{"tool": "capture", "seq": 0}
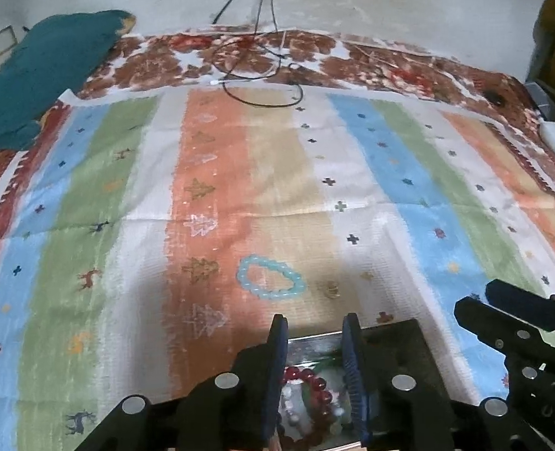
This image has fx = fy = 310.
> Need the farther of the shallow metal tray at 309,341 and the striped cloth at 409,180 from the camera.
striped cloth
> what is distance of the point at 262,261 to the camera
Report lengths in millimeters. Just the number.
347
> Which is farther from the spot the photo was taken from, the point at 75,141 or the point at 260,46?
point at 260,46
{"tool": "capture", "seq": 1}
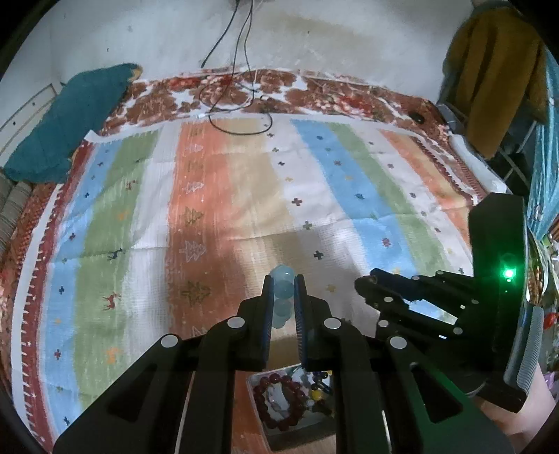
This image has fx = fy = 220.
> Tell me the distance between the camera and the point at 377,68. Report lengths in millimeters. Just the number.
762
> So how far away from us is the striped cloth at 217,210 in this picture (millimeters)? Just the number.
352
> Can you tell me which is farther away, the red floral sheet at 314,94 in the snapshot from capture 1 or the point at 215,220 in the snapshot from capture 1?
red floral sheet at 314,94 in the snapshot from capture 1
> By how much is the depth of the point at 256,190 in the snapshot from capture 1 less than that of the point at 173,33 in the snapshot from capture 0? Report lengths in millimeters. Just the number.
421
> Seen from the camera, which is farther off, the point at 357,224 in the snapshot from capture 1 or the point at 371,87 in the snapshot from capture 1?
point at 371,87 in the snapshot from capture 1
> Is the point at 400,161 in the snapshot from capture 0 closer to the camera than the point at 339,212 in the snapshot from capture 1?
No
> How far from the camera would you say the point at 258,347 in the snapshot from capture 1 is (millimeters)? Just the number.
69
